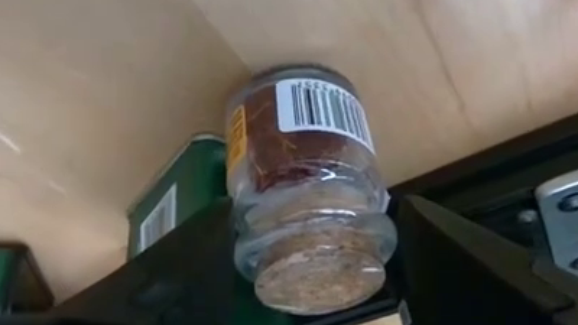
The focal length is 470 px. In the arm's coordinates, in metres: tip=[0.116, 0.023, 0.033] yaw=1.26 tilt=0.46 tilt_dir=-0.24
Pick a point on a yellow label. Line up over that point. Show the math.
Yellow label: at (237, 122)
Spot straight below the gripper: (317, 217)
Error right in the picture ≈ -0.019 m
Error up in the picture ≈ 0.006 m
Picture right, in the arm's axes = (cos(yaw), sin(yaw)) = (cos(1.26), sin(1.26)) = (0.306, 0.952)
Picture up, in the arm's axes = (-sin(yaw), cos(yaw)) = (-0.952, 0.306)
Move = error right × picture right + error up × picture up = -0.019 × (0.306, 0.952) + 0.006 × (-0.952, 0.306) = (-0.012, -0.016) m
Target = tip + move = (0.116, 0.023) + (-0.012, -0.016) = (0.104, 0.007) m
Distance to move = √((-0.012)² + (-0.016)²) = 0.02000 m
Already lined up (within 0.02 m)? 0.02000 ≥ 0.02, so no
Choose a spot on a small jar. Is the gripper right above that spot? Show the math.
Small jar: at (308, 189)
Spot straight below the gripper: (317, 217)
Error right in the picture ≈ -0.003 m
Error up in the picture ≈ 0.010 m
Picture right, in the arm's axes = (cos(yaw), sin(yaw)) = (cos(1.26), sin(1.26)) = (0.306, 0.952)
Picture up, in the arm's axes = (-sin(yaw), cos(yaw)) = (-0.952, 0.306)
Move = error right × picture right + error up × picture up = -0.003 × (0.306, 0.952) + 0.010 × (-0.952, 0.306) = (-0.010, 0.000) m
Target = tip + move = (0.116, 0.023) + (-0.010, 0.000) = (0.106, 0.023) m
Distance to move = √((-0.010)² + 0.000²) = 0.010 m
Lined up (within 0.02 m)? 0.010 < 0.02, so yes
